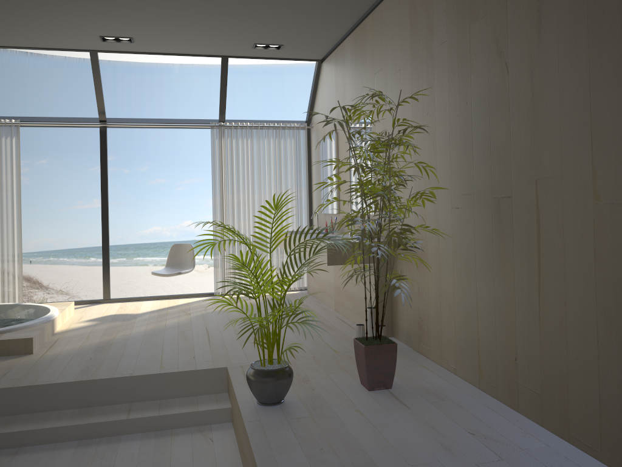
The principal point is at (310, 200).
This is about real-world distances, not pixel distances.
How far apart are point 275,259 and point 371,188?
12.6 feet

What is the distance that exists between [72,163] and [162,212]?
2.88 metres

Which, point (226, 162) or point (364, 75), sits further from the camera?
point (226, 162)

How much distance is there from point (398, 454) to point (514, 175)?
1437 millimetres

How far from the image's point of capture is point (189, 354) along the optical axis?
396cm

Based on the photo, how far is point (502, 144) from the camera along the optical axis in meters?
2.81

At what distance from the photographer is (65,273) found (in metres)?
15.3

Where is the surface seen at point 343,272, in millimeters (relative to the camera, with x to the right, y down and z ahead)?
(310, 677, 5137)

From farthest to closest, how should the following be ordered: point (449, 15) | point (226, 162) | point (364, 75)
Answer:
1. point (226, 162)
2. point (364, 75)
3. point (449, 15)

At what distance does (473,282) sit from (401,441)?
3.51 feet

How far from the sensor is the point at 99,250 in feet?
51.6

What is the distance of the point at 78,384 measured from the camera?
11.1ft

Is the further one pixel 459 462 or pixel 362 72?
pixel 362 72

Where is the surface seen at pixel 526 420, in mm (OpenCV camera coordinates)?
(1048, 1066, 2617)

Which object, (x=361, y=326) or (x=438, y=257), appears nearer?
(x=438, y=257)

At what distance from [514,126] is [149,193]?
582 inches

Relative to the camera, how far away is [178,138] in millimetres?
16479

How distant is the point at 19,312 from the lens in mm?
5374

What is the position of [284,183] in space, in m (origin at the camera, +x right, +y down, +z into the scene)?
(-0.33, -0.21, 6.69)

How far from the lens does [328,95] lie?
19.7 ft

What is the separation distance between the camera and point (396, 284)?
2948 millimetres

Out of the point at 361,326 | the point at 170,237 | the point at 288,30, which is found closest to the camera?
the point at 361,326

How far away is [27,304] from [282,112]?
12.2m
